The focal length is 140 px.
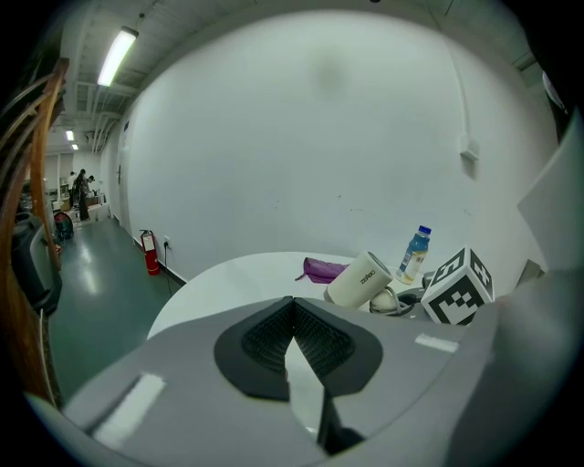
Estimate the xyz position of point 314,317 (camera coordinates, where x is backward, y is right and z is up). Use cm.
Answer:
(-7.8, 1.4, -5.4)

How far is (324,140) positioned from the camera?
470mm

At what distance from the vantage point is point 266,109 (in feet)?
1.616

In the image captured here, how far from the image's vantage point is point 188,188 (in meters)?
0.732

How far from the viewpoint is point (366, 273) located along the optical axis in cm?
18.9

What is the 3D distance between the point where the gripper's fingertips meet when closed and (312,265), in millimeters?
274

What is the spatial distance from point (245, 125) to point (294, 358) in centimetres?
81.4

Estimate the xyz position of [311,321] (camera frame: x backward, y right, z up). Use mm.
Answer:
(-80, 13, -59)

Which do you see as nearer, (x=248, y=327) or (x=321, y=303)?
(x=248, y=327)

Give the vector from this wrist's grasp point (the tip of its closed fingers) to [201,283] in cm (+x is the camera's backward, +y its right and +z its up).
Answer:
(-14.8, -20.6, -5.9)

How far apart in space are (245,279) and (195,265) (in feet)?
2.777

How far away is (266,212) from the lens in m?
0.611

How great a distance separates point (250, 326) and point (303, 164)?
55.7 centimetres

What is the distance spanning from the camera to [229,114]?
0.542 m

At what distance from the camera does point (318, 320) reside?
0.244 feet

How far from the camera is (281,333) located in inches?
3.36

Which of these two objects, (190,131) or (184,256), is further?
(184,256)

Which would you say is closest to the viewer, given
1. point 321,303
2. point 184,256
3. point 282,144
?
point 321,303

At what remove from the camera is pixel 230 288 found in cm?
26.9

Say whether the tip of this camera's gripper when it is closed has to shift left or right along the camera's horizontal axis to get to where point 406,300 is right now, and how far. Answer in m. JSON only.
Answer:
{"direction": "right", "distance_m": 0.199}

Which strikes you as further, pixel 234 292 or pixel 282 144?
pixel 282 144

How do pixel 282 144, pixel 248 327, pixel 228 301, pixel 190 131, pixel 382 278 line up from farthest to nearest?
1. pixel 190 131
2. pixel 282 144
3. pixel 228 301
4. pixel 382 278
5. pixel 248 327

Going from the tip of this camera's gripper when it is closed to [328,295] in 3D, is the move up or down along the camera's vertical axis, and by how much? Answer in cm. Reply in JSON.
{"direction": "down", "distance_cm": 5.7}

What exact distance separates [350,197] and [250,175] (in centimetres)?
44.4

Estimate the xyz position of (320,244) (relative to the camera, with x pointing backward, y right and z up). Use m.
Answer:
(-0.574, 0.120, -0.056)

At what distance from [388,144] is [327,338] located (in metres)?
0.620

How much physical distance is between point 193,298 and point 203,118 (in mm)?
947
